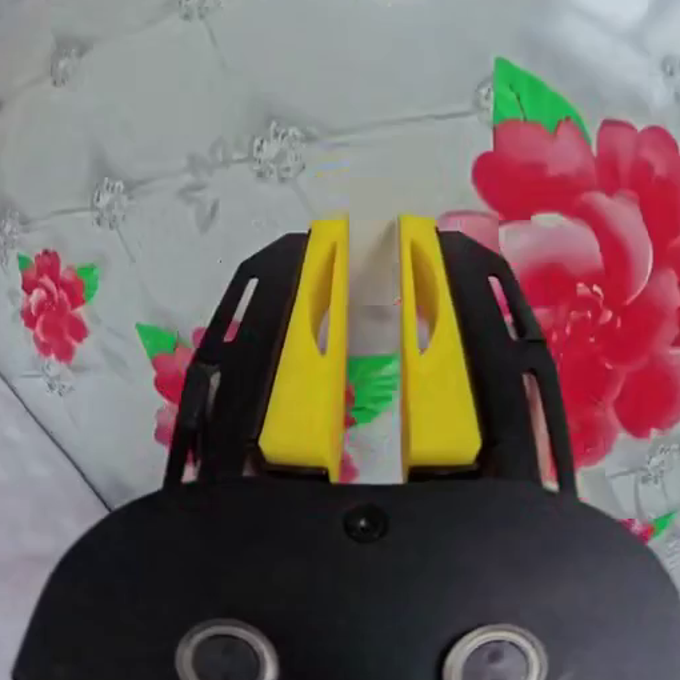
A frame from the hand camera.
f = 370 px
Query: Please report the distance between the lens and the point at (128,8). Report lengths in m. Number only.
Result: 0.156
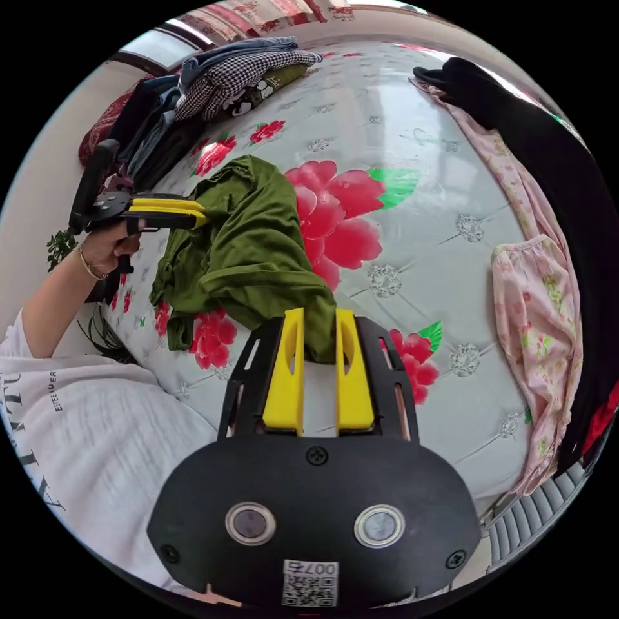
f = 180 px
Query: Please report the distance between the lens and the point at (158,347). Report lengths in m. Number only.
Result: 0.301
